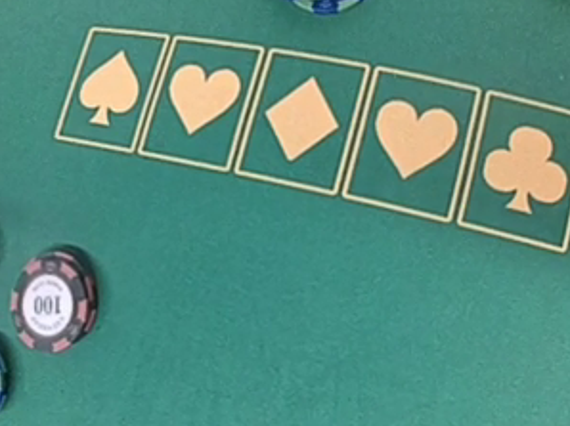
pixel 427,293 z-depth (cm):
23.7
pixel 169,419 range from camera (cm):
25.2
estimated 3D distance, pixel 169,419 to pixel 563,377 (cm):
15.7
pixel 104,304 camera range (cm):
26.7
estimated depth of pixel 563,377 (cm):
22.0
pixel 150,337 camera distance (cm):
26.0
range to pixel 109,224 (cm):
27.3
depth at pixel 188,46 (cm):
27.8
